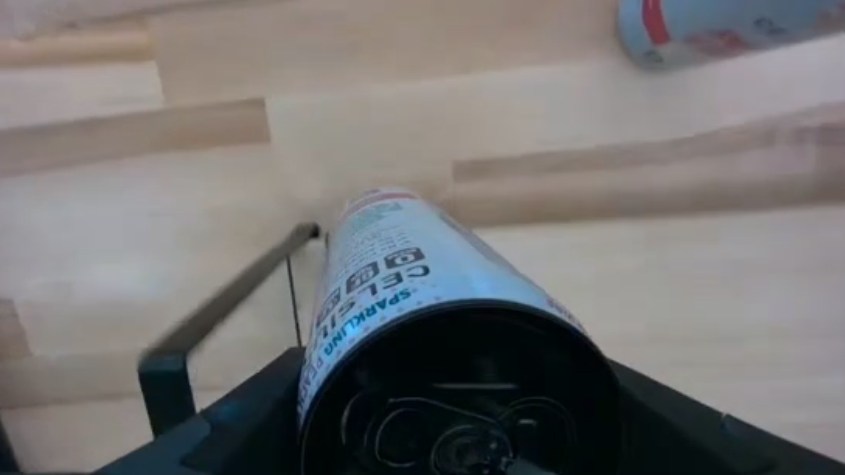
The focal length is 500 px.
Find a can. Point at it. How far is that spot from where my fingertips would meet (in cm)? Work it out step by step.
Where the fingertips would meet: pixel (447, 371), depth ≈ 11.0 cm
Can: pixel (460, 401), depth ≈ 8.6 cm
Ahead = object depth − fingertip depth = 8.6 − 11.0 = -2.4 cm
Right of the fingertips ≈ 0.0 cm
Down from the fingertips ≈ 0.1 cm
Distance = √(ahead² + right² + down²) = √((-2.4)² + 0.0² + 0.1²) = 2.4 cm
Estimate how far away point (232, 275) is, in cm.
29.2
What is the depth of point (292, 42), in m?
0.259
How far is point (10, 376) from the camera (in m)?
0.309
